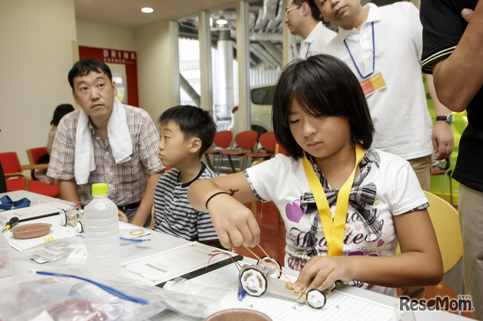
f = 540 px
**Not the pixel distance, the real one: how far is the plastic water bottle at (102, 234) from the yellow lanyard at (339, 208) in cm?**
50.5

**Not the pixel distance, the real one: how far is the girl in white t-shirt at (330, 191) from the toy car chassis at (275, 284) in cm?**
29.2

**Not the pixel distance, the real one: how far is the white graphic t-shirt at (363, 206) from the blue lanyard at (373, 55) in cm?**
71.0

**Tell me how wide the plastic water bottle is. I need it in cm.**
6.9

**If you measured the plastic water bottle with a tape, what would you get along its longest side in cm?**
19.4

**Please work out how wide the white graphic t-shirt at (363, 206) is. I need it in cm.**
38.5

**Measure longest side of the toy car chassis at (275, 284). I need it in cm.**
16.8

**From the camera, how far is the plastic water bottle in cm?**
110.9

